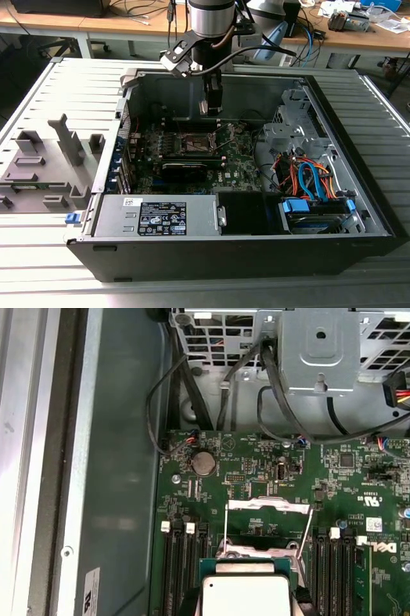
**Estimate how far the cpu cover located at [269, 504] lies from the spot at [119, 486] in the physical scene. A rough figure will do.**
12 cm

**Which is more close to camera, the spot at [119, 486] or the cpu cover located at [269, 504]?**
the spot at [119, 486]

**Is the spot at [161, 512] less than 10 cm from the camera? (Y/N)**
N

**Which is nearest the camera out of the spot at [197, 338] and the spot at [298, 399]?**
the spot at [197, 338]

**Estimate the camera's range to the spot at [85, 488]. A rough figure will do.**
13 cm

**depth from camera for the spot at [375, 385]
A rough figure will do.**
28 cm

